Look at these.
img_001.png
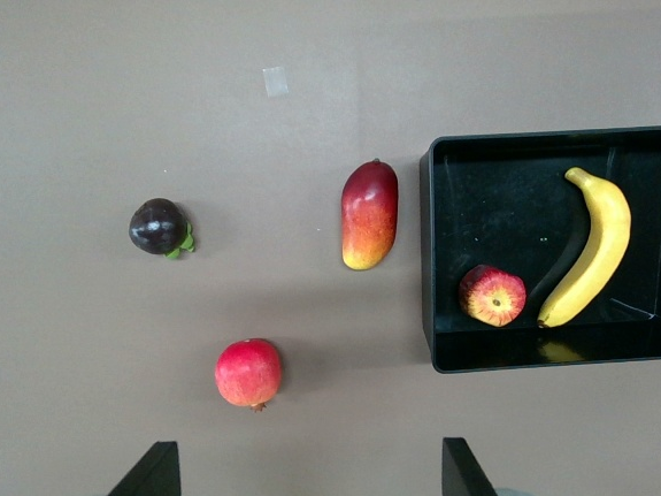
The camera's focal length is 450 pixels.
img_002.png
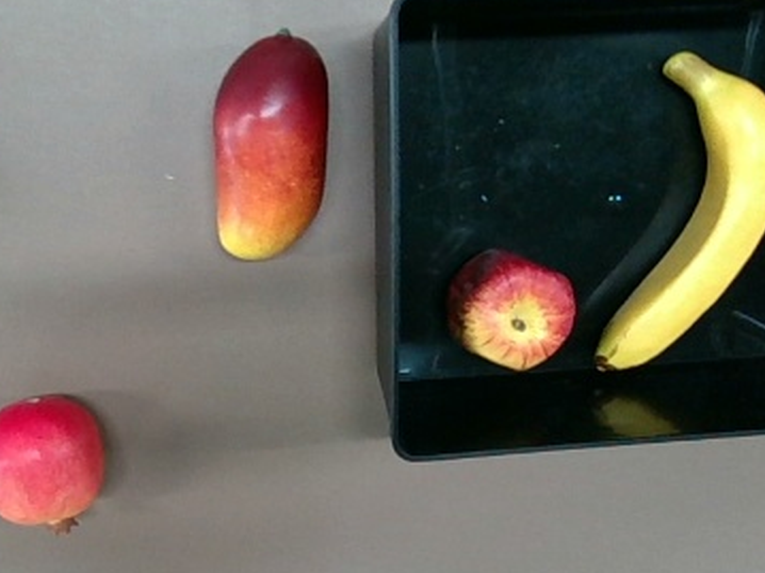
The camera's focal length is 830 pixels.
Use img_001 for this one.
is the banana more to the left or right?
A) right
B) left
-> A
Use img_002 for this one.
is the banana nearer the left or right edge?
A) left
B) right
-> B
